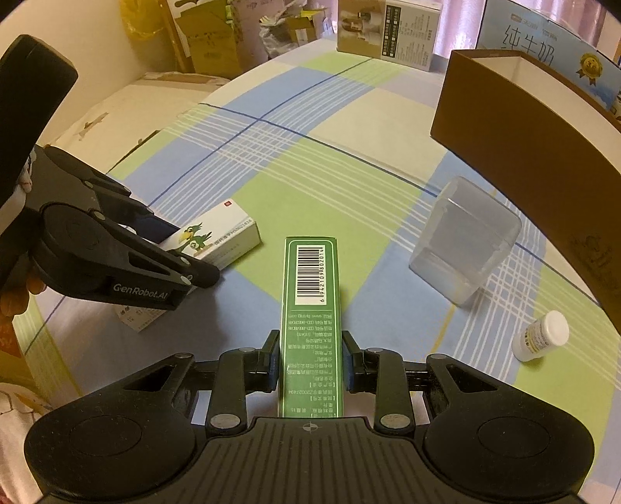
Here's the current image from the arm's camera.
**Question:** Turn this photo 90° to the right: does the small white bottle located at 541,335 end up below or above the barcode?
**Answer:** below

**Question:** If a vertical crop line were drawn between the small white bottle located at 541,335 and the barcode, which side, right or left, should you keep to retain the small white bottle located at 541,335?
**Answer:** right

